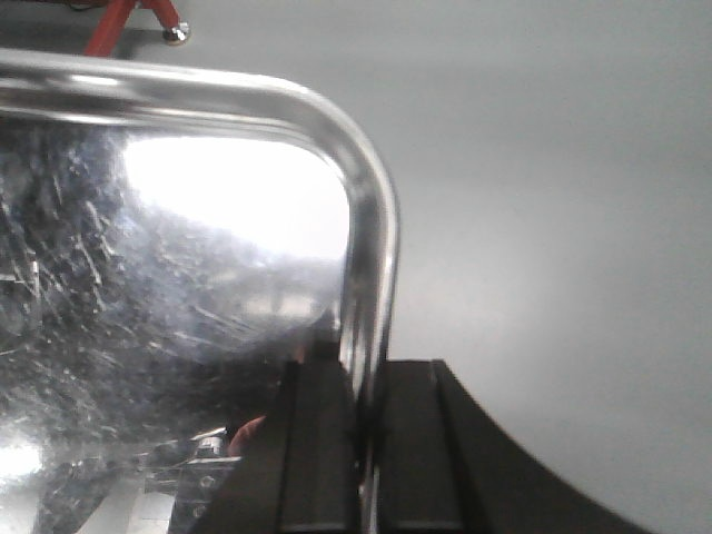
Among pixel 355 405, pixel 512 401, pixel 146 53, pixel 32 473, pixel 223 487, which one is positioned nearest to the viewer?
pixel 223 487

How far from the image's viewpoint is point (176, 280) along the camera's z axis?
0.574ft

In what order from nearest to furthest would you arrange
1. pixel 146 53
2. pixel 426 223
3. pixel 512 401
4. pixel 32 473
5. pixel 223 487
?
pixel 223 487 → pixel 32 473 → pixel 512 401 → pixel 426 223 → pixel 146 53

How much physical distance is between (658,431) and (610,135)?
658mm

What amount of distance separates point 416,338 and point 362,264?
3.404ft

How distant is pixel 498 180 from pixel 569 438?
57.8 centimetres

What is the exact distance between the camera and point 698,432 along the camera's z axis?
1022 mm

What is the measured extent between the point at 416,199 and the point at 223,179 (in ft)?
3.792

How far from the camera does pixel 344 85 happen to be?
148.5 centimetres

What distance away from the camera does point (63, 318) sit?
17.5 centimetres

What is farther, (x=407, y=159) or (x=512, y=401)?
(x=407, y=159)

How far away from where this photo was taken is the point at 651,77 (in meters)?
1.330

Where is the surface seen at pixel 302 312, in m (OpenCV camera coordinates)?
(-0.016, 0.019, 0.168)

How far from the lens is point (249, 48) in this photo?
1.597 meters

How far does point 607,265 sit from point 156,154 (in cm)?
116.4

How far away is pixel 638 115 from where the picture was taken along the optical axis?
4.254 feet

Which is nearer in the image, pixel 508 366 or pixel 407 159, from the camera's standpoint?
pixel 508 366

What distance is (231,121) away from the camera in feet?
0.557

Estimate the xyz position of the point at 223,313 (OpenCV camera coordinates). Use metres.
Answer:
(-0.042, 0.020, 0.176)

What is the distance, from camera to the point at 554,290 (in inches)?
46.00

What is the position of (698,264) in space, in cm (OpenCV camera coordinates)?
(70.8, 2.8, 114.2)

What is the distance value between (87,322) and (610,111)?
4.517ft

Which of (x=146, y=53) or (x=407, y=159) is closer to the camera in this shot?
(x=407, y=159)
